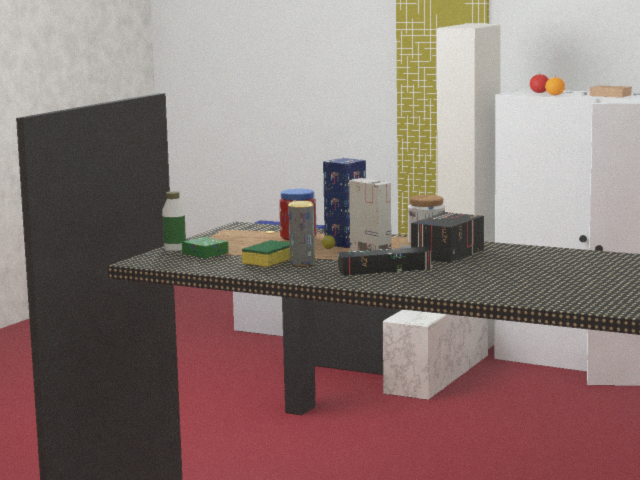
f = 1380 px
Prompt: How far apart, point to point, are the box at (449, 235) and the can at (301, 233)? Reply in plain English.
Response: About 0.31 metres.

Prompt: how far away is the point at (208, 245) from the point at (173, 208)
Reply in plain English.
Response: 0.14 metres

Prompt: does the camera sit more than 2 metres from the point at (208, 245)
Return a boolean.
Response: True

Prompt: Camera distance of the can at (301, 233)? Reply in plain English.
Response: It's about 2.90 metres away.

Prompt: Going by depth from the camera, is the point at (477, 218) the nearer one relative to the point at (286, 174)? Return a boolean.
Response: True

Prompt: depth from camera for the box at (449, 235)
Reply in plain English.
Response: Its depth is about 2.91 metres.

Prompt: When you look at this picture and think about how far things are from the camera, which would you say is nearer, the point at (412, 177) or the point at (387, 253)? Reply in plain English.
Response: The point at (387, 253), by the look of it.

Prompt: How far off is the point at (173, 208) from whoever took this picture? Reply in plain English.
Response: 3.09 metres from the camera.

